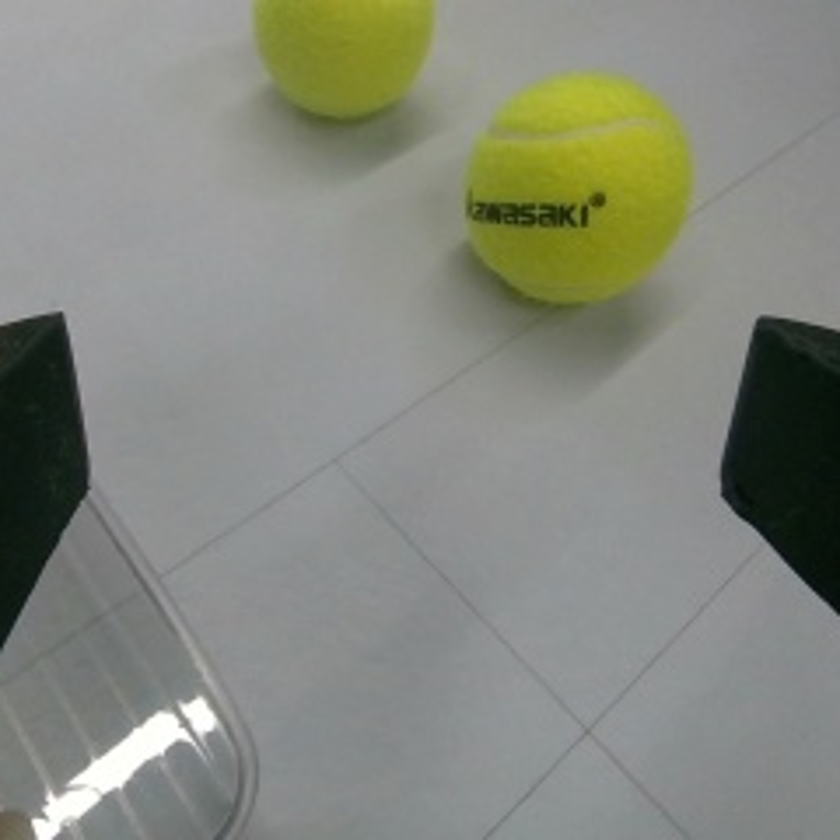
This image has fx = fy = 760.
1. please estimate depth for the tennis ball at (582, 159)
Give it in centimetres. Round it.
20
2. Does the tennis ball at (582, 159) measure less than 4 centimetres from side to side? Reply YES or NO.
NO
